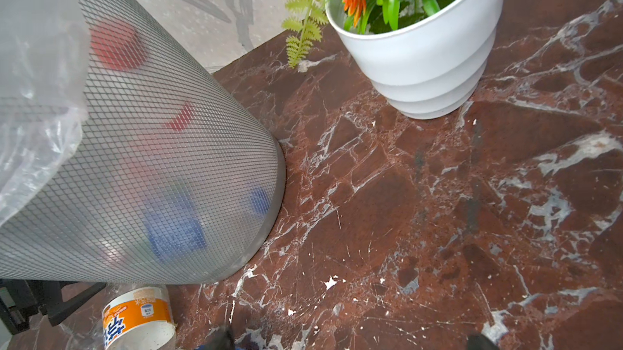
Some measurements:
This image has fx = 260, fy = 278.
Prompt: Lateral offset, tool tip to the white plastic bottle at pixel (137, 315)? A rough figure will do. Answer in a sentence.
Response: Measured sideways from the fingers, the position of the white plastic bottle at pixel (137, 315) is 0.23 metres to the left.

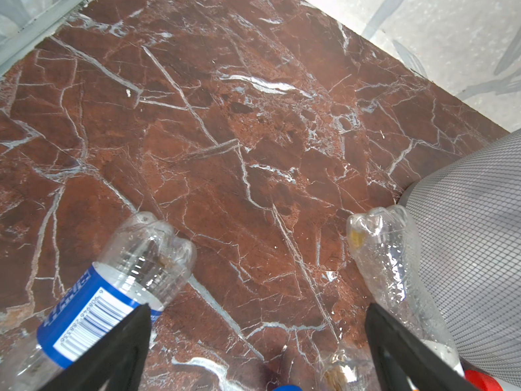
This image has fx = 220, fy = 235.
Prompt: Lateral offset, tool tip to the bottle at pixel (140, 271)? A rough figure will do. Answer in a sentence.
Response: Measured sideways from the fingers, the position of the bottle at pixel (140, 271) is 0.07 metres to the left.

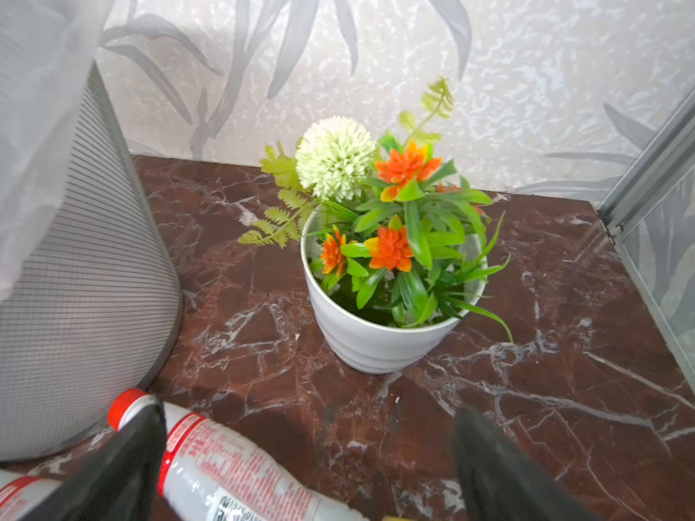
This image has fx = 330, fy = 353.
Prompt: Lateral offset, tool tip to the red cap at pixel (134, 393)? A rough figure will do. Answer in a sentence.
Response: Measured sideways from the fingers, the position of the red cap at pixel (134, 393) is 0.13 metres to the left.

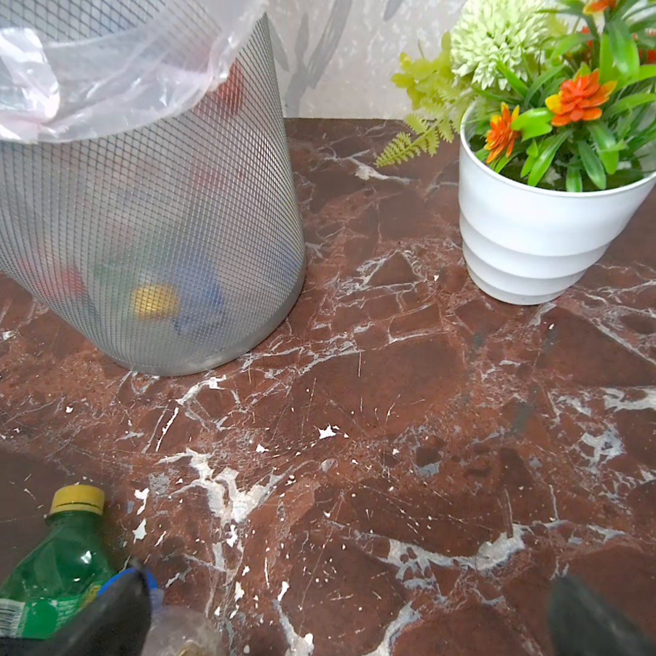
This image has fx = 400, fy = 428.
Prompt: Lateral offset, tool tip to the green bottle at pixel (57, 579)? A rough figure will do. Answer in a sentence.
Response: Measured sideways from the fingers, the position of the green bottle at pixel (57, 579) is 0.16 metres to the left.

